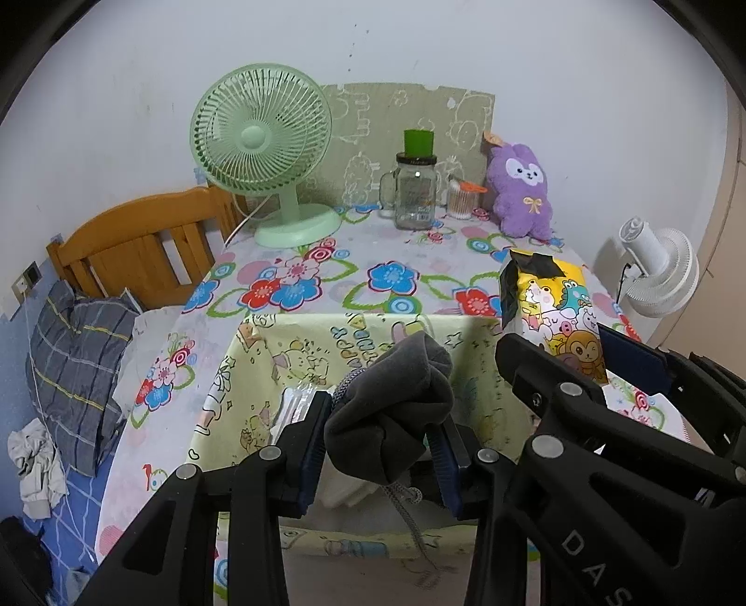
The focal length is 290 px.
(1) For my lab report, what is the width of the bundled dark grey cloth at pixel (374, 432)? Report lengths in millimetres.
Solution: 30
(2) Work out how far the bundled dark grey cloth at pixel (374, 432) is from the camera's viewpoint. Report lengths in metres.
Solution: 0.084
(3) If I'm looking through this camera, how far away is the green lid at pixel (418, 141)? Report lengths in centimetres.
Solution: 40.5
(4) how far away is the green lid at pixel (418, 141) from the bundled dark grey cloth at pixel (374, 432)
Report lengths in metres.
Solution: 0.473
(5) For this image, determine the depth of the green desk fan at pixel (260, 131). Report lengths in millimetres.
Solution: 297
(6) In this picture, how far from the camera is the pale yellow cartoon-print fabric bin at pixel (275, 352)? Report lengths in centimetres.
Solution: 22.6
